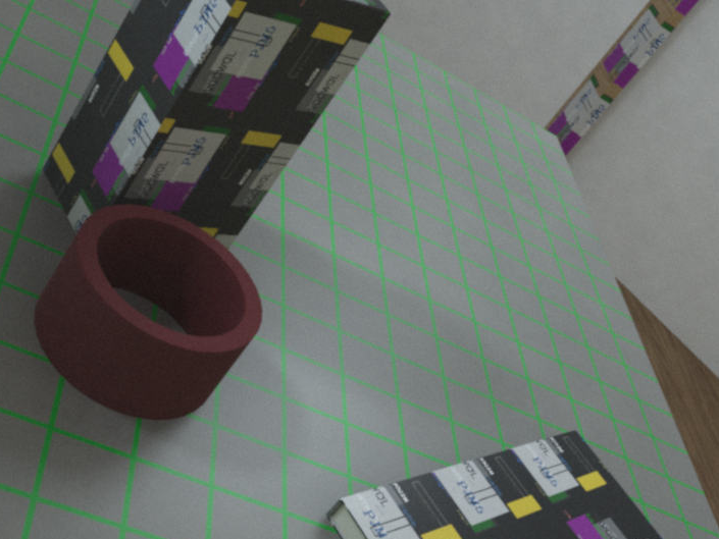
**Question:** How much distance separates the camera from the box at 212,88? Measure in cm. Just the number.
**Answer:** 50.8

**Question:** Range to the spot at 208,394? Measure in cm. Just the number.
**Answer:** 50.8

**Question:** camera to the spot at 437,248 longer than camera to the spot at 494,133?
**Answer:** No

**Question:** Can you tell how far the spot at 433,355 is from the camera? Measure in cm. Just the number.
**Answer:** 67.1

**Question:** Give the depth of the spot at 393,288 relative to the camera. Measure in cm. Just the number.
**Answer:** 70.3

**Question:** camera to the spot at 301,172 distance pls
Measure in cm. Just the number.
**Answer:** 74.7

